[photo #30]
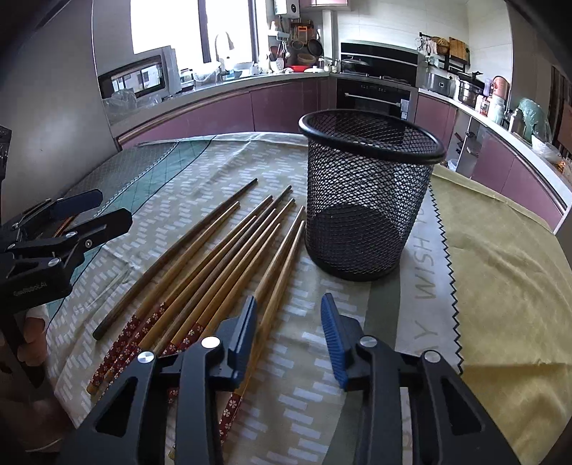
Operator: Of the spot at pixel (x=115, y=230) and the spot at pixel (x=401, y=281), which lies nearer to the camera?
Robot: That would be the spot at pixel (x=115, y=230).
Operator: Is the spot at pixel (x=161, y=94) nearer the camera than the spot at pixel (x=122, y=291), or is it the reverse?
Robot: I'd say the spot at pixel (x=122, y=291).
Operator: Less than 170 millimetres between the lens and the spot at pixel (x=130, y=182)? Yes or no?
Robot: No
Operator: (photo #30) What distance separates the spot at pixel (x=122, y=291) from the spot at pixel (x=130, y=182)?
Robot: Best guess: 237 millimetres.
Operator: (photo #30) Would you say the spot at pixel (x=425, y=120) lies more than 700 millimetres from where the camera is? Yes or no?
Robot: Yes
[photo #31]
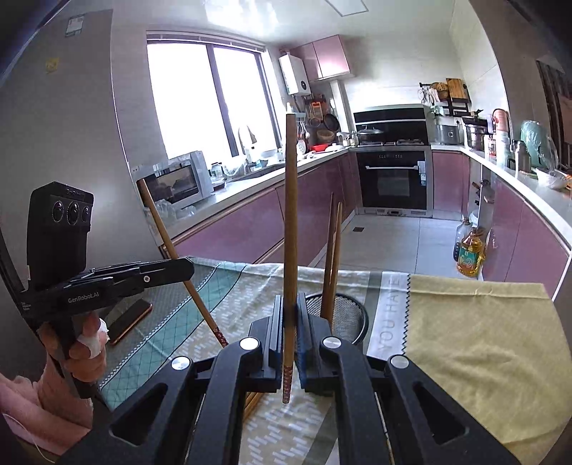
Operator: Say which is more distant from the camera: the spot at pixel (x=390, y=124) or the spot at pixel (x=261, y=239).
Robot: That would be the spot at pixel (x=390, y=124).
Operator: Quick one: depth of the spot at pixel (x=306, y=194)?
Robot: The camera is 1550 millimetres from the spot at pixel (x=306, y=194).
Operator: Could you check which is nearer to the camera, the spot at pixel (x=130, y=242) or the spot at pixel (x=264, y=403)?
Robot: The spot at pixel (x=264, y=403) is nearer.
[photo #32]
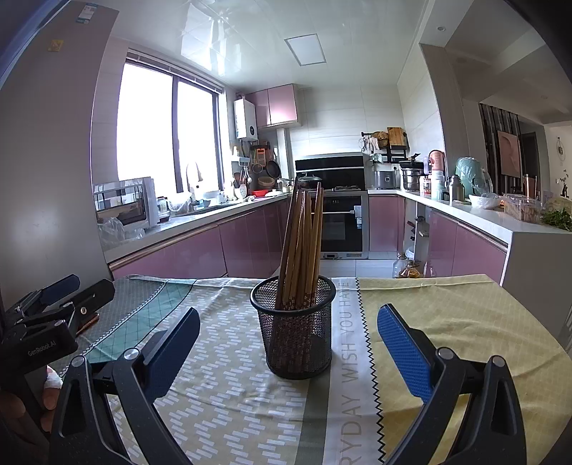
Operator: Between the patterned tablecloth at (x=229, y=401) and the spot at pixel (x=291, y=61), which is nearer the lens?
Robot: The patterned tablecloth at (x=229, y=401) is closer to the camera.
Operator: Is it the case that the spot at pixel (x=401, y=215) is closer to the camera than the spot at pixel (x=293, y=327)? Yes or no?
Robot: No
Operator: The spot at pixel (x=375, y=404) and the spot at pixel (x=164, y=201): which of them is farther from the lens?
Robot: The spot at pixel (x=164, y=201) sits farther back.
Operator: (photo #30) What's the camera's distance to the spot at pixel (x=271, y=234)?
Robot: Around 183 millimetres.
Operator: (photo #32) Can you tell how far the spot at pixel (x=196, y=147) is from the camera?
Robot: The spot at pixel (x=196, y=147) sits about 1992 millimetres away.
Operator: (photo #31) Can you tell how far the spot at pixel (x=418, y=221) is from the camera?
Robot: 2042 millimetres or so.
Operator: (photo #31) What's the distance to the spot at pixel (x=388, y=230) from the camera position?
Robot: 2040 millimetres or so.
